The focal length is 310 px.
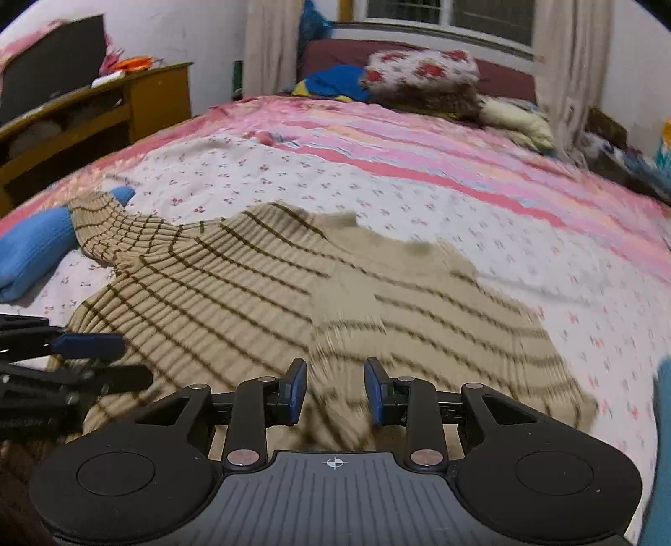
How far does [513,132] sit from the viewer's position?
1.142 metres

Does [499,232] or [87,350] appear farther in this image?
[499,232]

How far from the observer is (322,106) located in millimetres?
893

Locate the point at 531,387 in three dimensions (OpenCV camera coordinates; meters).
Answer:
(0.145, 0.072, 0.192)

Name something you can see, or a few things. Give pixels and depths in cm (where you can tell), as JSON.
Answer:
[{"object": "folded sleeve", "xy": [126, 222], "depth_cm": 30.7}, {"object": "blue knit garment", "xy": [34, 252]}, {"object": "wooden cabinet", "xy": [126, 105], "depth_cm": 90.6}]

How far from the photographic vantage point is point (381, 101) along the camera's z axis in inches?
53.56

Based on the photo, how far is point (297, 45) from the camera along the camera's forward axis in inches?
66.97

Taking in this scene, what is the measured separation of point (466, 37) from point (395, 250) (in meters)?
2.057

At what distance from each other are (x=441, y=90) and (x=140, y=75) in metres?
1.377

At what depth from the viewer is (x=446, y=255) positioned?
0.301 metres

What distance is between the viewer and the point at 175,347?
0.679ft

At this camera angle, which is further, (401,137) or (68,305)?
(401,137)

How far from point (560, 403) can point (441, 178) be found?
0.414 m

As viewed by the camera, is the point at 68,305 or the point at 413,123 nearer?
the point at 68,305

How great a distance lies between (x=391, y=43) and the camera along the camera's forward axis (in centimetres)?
152.7

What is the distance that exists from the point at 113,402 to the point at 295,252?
21.3 cm

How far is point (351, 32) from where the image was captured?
1.640 metres

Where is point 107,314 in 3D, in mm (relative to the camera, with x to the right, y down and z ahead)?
(-190, 20, 209)
